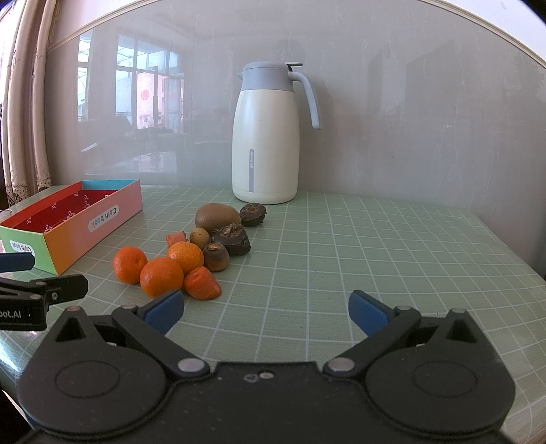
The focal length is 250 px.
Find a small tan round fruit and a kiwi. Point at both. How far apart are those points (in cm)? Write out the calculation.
Small tan round fruit: pixel (217, 256), depth ~ 26.5 cm
Kiwi: pixel (213, 216), depth ~ 31.8 cm
Gap across the image ~ 4.8 cm
Depth gap = 31.8 - 26.5 = 5.3 cm
Distance = sqrt(gap across the image**2 + depth gap**2) = sqrt(4.8**2 + 5.3**2) = 7.2 cm
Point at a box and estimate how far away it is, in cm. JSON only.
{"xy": [67, 222], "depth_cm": 24.4}
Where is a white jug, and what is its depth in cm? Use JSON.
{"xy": [266, 125], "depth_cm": 40.8}
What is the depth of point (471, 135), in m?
0.43
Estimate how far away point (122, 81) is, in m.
0.51
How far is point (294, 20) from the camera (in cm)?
40.9
